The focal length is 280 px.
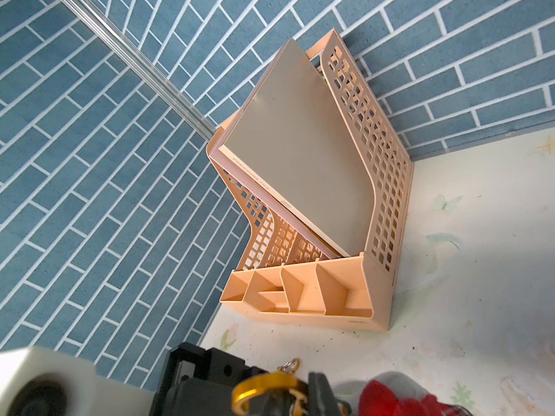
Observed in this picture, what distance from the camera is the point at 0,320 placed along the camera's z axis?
53.7 cm

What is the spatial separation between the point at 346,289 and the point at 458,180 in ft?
0.830

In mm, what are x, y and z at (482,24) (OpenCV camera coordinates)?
(276, -229, 374)

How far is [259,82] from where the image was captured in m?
0.387

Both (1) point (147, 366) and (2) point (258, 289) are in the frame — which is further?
(1) point (147, 366)

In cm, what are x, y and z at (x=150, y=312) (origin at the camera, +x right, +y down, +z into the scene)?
(-31.7, 24.6, 69.8)

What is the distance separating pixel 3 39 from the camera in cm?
60.0

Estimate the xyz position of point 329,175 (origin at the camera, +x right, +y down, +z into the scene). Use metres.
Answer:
(0.078, -0.043, 0.407)

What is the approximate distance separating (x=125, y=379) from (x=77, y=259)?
0.925ft

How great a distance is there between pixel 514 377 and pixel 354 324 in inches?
7.33

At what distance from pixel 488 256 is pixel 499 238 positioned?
0.028 m

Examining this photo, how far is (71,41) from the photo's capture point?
66.7 centimetres

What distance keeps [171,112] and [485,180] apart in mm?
740

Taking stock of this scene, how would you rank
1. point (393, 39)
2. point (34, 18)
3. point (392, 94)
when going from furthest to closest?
point (34, 18) > point (392, 94) > point (393, 39)

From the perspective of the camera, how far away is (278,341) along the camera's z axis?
51.2 centimetres

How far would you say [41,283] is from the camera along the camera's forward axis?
0.580 metres

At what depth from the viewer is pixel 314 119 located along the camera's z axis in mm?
424

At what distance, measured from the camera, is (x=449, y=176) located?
0.468 m

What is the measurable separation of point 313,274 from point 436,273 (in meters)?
0.184

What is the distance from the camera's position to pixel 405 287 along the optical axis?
1.313ft

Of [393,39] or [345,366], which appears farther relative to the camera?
[393,39]

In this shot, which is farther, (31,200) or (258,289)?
(31,200)

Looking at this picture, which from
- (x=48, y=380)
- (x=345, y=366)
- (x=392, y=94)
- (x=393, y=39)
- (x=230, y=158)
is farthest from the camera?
(x=392, y=94)
